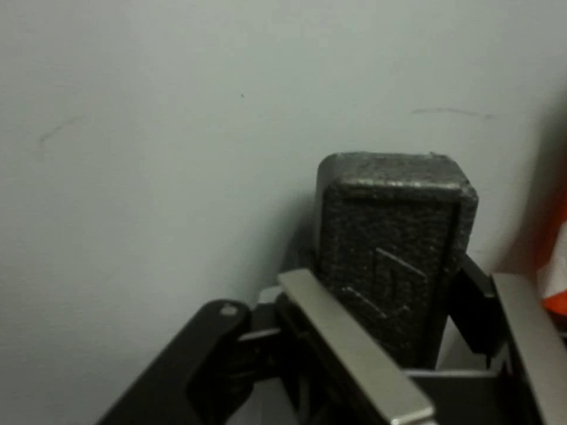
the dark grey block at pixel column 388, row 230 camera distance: 14.1cm
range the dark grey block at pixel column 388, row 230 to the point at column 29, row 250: 16.1cm
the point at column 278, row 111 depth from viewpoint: 16.3cm
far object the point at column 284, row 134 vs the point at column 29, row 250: the point at column 29, row 250
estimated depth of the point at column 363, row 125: 16.4cm
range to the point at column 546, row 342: 9.4cm
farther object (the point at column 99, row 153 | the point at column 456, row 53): the point at column 99, row 153
